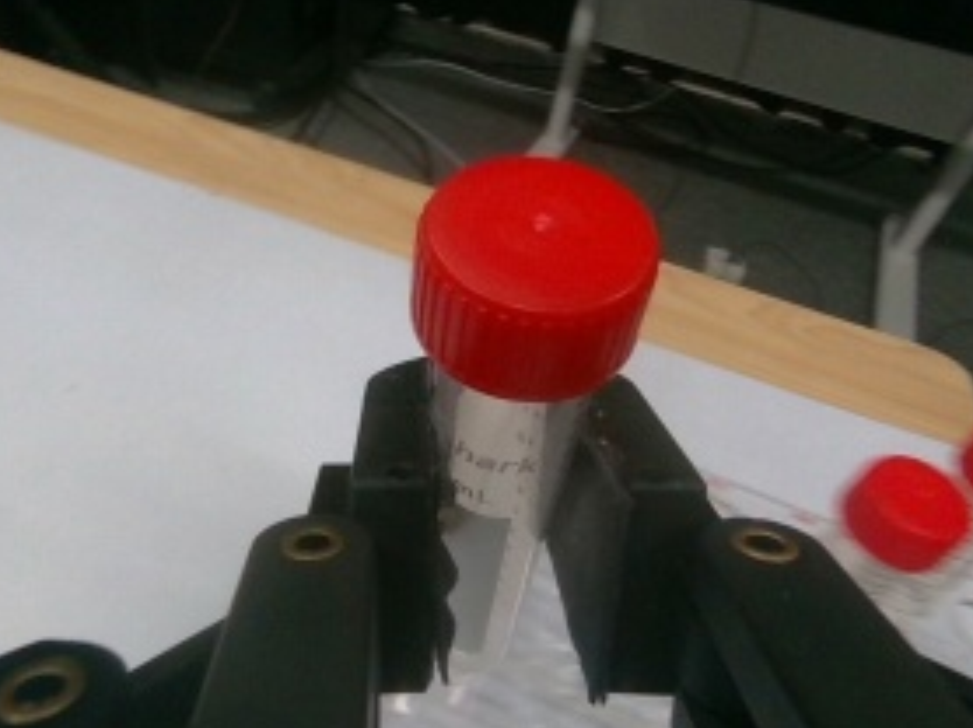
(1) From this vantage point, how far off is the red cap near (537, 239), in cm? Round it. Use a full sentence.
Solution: The camera is separated from the red cap near (537, 239) by 6 centimetres.
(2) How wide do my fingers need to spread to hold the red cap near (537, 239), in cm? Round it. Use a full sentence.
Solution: For the red cap near (537, 239), the width is 2 centimetres.
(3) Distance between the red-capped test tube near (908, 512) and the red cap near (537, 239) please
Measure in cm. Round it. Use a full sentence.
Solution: Between the red-capped test tube near (908, 512) and the red cap near (537, 239), the distance is 11 centimetres.
